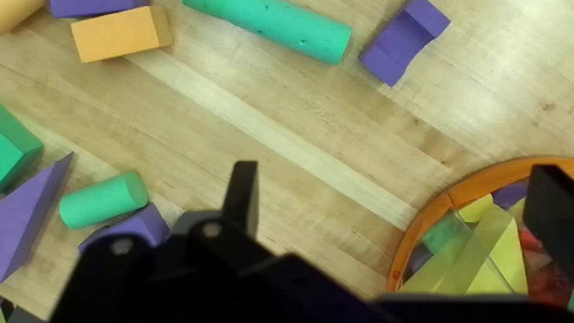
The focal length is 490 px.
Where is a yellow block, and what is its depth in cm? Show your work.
Pixel: (126, 32)
Endpoints: (76, 43), (168, 23)
Size in the image = √((168 - 76)² + (43 - 23)²) = 94 px
Physical size ≈ 8.6 cm
Distance from the camera = focal length · physical size / size in the image = 490 · 8.6 / 94 = 44.8 cm
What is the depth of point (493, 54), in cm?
46.8
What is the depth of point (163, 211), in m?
0.509
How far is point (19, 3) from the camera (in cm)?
45.0
